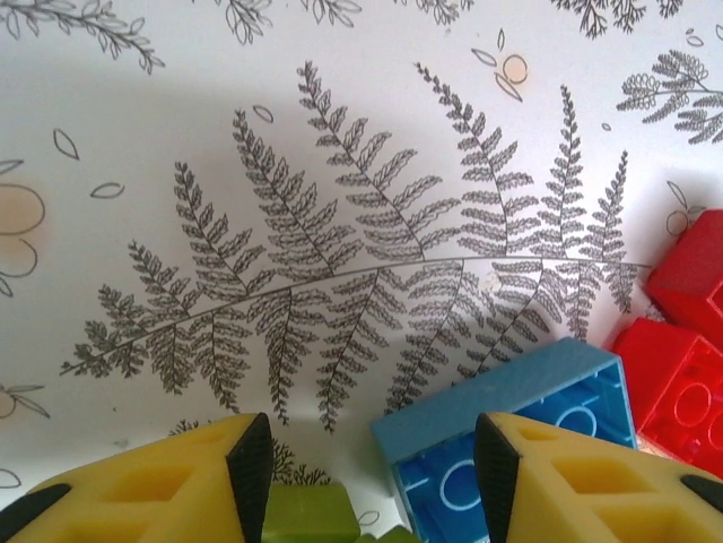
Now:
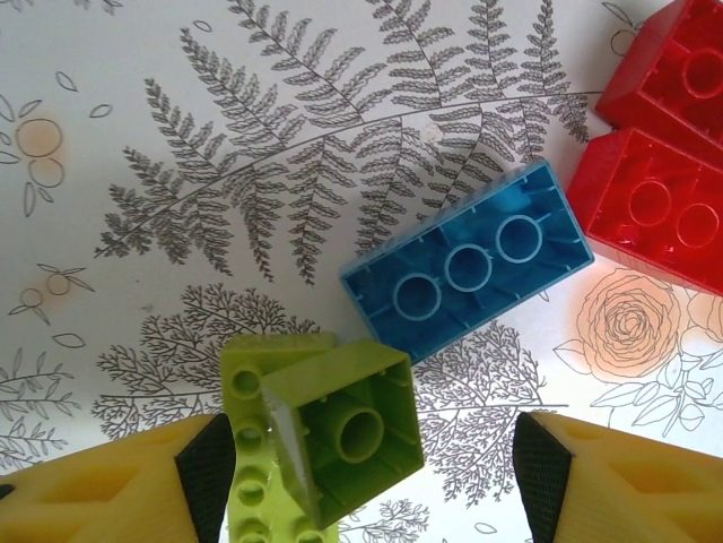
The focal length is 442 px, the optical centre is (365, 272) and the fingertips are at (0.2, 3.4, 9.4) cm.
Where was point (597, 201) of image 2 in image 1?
[650, 400]
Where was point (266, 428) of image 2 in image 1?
out of view
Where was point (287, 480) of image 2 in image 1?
out of view
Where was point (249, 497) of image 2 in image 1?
out of view
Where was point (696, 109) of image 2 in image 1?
out of view
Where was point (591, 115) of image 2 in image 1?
[637, 288]
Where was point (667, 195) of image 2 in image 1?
[710, 401]
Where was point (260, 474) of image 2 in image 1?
out of view
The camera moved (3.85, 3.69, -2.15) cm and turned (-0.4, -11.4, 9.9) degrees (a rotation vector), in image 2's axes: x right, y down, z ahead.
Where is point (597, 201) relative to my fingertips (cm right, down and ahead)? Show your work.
Match in image 1: (650, 400)
Lens distortion: small
With the camera's turn undone = (650, 400) rotated by (0.4, 11.4, -9.9) degrees = (816, 351)
Disparity in x = 816 - 597 = 219 px
Pixels from centre = 816 - 365 = 451 px
Depth = (focal length × move right - pixels from centre × move ahead) / disparity = (442 × 3.85 - 451 × (-2.15)) / 219 = (1701.7 - (-969.65)) / 219 = 2671.35 / 219 = 12.2 cm
Right of the camera = (x - centre x) × depth / focal length = (597 - 365) × 12.2 / 442 = 6.4 cm
Down from the camera = (y - centre y) × depth / focal length = (201 - 272) × 12.2 / 442 = -2.0 cm
From the fingertips = (right, down, depth) - fingertips = (6.4, -2.0, 12.2) - (0.2, 3.4, 9.4) = (6.2, -5.4, 2.8) cm
Would the fingertips close on that exact spot? no
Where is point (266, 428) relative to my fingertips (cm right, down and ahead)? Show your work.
Match in image 1: out of view, so can't triangulate
Depth by eye ≈ 12.2 cm
Right of the camera = (x - centre x) × depth / focal length = (266 - 365) × 12.2 / 442 = -2.7 cm
Down from the camera = (y - centre y) × depth / focal length = (428 - 272) × 12.2 / 442 = 4.3 cm
From the fingertips = (right, down, depth) - fingertips = (-2.7, 4.3, 12.2) - (0.2, 3.4, 9.4) = (-2.9, 0.9, 2.8) cm
Would the fingertips close on that exact spot? no
